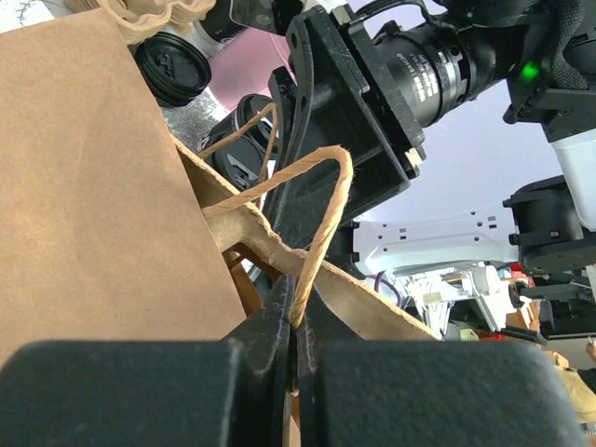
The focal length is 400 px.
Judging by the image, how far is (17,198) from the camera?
13.1 cm

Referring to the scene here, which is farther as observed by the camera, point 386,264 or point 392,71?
point 386,264

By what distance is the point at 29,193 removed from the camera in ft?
0.438

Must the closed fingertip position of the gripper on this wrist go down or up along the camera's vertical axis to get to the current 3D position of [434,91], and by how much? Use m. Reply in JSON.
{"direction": "up", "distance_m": 0.096}

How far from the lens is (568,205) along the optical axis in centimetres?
41.5

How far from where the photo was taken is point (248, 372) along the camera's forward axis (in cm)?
4.0

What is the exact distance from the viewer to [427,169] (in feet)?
2.611

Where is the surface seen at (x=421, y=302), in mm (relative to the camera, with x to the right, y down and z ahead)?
(305, 195, 981)

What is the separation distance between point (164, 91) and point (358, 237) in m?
0.313

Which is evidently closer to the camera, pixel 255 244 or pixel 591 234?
pixel 255 244

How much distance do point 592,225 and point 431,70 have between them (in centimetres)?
28.1

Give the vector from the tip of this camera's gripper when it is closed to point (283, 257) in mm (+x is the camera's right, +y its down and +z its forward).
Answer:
(-6, -4, 40)

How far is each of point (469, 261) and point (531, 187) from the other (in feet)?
0.355

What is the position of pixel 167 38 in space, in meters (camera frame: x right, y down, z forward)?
(-0.172, -0.243, 0.528)

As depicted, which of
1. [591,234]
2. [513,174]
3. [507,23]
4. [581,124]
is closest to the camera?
[507,23]

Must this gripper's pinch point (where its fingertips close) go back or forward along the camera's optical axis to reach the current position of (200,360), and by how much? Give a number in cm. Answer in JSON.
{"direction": "back", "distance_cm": 11.6}

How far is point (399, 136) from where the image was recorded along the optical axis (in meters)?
0.208

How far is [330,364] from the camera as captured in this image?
38mm

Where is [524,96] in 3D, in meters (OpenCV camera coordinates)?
(0.142, -0.080, 0.248)

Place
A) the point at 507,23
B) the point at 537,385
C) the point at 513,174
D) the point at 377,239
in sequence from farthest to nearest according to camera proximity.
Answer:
the point at 513,174, the point at 377,239, the point at 507,23, the point at 537,385

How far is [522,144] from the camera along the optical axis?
709 millimetres

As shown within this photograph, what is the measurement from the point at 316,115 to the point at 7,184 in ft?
0.446

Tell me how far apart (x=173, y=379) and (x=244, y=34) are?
0.630 metres

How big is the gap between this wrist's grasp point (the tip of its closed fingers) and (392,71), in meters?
0.136

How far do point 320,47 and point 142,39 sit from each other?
0.378 m

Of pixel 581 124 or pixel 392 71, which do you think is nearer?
pixel 392 71

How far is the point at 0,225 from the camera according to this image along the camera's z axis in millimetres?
126
